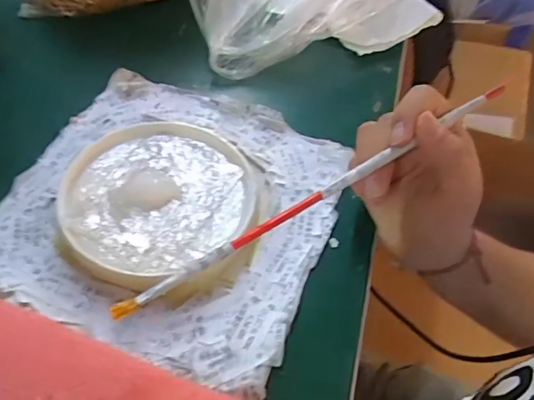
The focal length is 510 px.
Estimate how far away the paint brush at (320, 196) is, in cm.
27.0
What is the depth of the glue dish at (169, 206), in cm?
32.5
